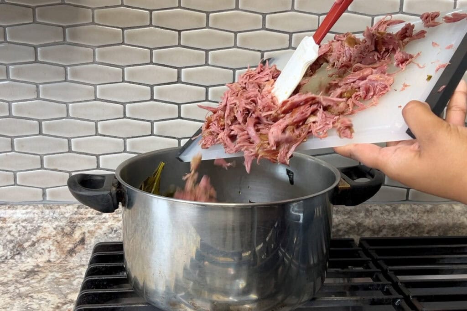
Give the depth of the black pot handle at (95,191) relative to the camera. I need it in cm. 79.5 cm
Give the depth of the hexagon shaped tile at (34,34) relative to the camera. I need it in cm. 94.8 cm
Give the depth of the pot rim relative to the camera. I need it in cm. 72.4 cm
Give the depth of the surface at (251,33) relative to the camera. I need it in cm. 97.1 cm
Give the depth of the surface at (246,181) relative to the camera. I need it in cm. 95.7 cm
